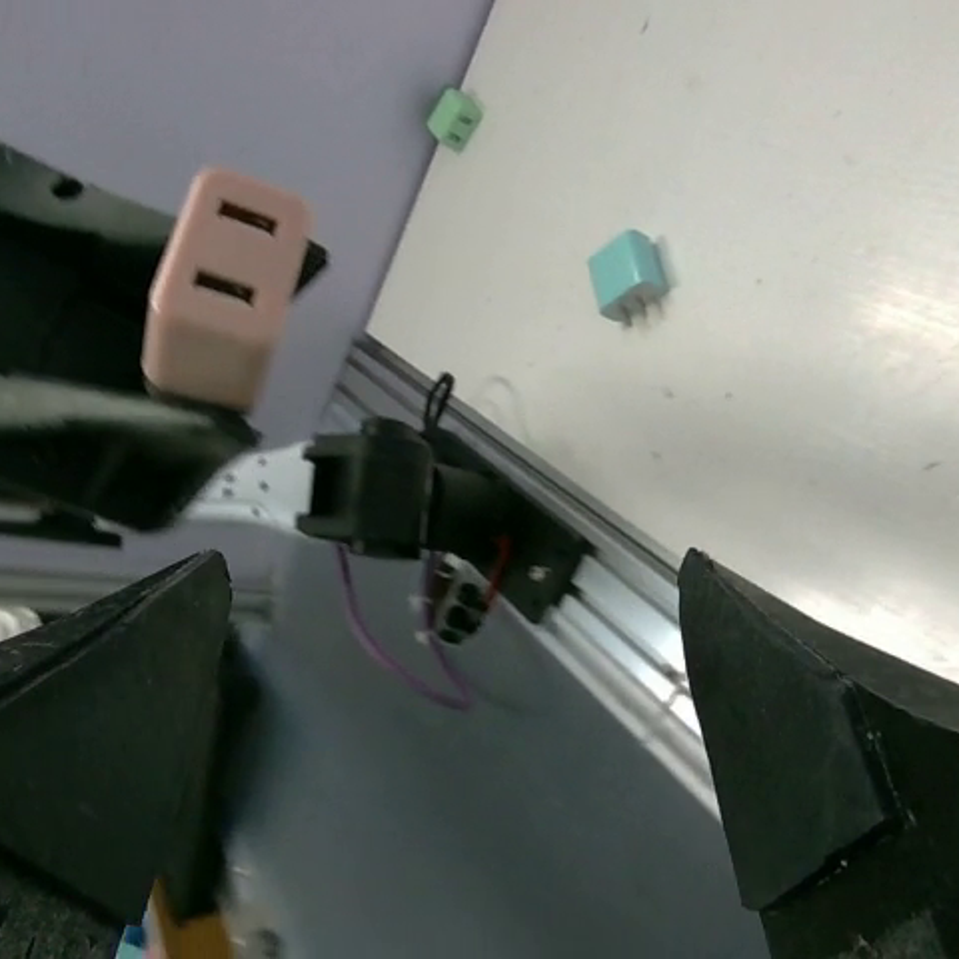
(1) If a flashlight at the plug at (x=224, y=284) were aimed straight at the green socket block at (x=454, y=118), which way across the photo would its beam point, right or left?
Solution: Right.
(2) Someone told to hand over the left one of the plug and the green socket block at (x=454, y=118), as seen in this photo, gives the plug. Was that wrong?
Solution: No.
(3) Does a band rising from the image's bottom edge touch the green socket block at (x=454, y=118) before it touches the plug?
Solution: No.
